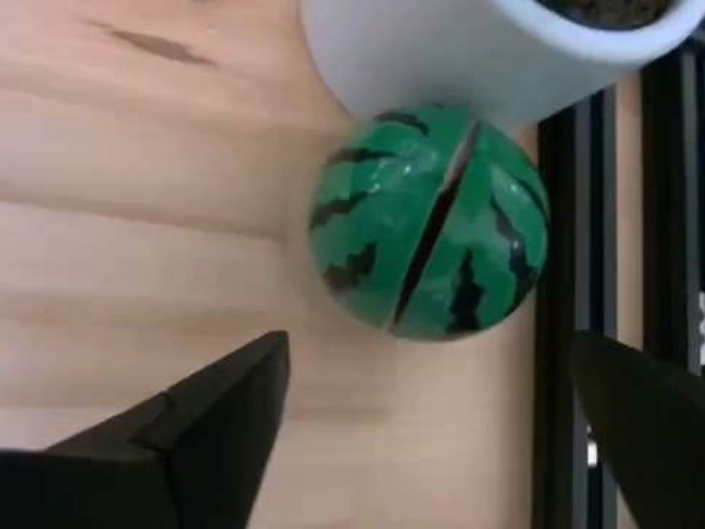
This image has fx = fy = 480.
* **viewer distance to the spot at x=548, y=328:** 161 mm
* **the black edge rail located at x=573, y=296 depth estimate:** 155 mm
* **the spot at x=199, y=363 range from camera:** 138 mm
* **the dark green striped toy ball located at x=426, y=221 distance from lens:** 104 mm
